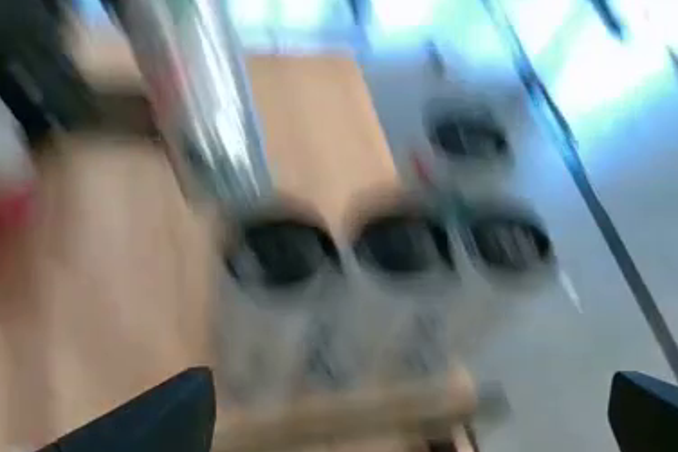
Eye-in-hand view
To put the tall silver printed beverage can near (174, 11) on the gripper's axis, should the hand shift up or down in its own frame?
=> up
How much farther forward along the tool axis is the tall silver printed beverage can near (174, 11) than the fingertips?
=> approximately 22.5 cm
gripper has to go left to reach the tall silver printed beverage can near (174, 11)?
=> yes
